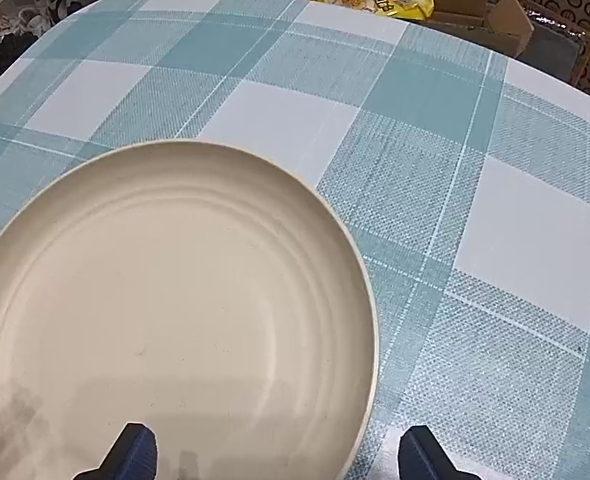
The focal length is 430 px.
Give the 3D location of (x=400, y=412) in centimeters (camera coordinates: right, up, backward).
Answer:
(4.3, -6.7, -15.5)

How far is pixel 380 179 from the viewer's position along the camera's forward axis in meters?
0.209

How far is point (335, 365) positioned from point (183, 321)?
0.071m

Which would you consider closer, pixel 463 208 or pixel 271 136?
pixel 463 208

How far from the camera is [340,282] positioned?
162 mm

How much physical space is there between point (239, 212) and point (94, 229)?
7.5 centimetres

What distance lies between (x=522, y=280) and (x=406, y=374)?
0.073 m

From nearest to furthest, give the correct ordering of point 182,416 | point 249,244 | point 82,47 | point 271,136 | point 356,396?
point 356,396 → point 182,416 → point 249,244 → point 271,136 → point 82,47

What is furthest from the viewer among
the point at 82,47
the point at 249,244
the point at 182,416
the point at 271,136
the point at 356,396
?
the point at 82,47

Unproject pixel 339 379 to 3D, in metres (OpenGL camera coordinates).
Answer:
(0.017, -0.050, -0.147)

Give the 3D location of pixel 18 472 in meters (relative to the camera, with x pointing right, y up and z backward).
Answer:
(-0.126, -0.099, -0.141)

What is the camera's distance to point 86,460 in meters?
0.151

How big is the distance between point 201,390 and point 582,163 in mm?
243

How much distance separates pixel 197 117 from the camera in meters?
0.242

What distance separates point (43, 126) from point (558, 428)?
1.161ft

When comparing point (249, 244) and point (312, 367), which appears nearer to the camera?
point (312, 367)

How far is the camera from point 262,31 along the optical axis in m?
0.282

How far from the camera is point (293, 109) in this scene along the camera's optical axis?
0.238 meters

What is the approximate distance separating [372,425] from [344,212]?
0.097 m

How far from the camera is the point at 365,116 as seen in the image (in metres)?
0.231

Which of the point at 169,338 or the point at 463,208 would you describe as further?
the point at 463,208

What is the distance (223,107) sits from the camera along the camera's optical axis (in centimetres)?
24.4

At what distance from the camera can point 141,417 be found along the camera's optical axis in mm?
160
